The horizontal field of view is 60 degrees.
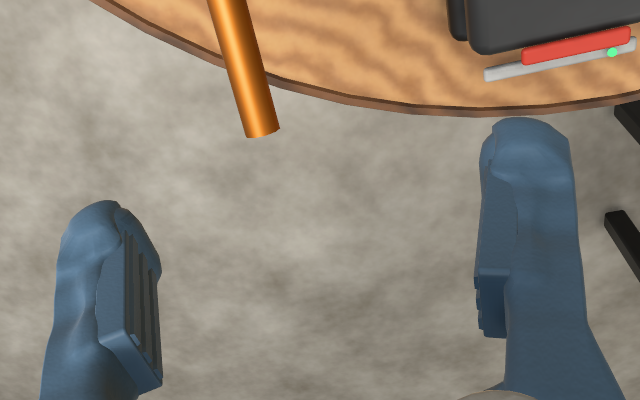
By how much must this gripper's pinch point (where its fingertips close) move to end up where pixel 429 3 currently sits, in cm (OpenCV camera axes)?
(10.7, -18.8, 41.0)

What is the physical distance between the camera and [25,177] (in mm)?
1630

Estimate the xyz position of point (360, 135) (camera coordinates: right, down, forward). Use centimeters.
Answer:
(11.2, -17.9, 154.5)

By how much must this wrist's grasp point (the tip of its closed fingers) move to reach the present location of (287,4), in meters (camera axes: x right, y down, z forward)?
(-0.029, -0.187, 0.410)

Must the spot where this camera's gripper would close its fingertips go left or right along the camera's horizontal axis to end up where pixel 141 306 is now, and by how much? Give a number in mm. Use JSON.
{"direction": "left", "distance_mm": 31}

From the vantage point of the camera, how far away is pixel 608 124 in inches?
60.06

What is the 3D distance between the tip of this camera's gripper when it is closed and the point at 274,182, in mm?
1525

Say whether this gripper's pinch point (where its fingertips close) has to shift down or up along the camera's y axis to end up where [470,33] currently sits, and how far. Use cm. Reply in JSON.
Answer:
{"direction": "up", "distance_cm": 14.4}

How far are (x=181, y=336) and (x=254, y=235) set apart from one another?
581mm

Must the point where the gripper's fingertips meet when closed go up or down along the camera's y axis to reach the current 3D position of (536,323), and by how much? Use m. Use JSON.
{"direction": "down", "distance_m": 0.017}

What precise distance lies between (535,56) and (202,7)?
0.309 meters

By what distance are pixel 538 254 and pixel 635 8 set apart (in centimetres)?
47.0

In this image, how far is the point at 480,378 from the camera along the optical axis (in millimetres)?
2225

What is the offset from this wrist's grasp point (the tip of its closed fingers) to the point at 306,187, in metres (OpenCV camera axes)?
(-0.038, -0.037, 1.530)

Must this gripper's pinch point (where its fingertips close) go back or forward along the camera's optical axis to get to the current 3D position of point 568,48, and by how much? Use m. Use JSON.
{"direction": "forward", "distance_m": 0.352}

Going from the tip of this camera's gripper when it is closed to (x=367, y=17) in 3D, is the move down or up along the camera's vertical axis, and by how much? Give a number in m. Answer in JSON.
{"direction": "up", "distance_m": 0.177}

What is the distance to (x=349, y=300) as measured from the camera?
1949 mm

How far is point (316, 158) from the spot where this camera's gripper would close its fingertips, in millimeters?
1473

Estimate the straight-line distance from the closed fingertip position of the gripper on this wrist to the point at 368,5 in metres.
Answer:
0.454

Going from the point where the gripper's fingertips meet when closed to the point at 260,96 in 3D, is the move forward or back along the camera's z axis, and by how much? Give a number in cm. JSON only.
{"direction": "forward", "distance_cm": 20.0}
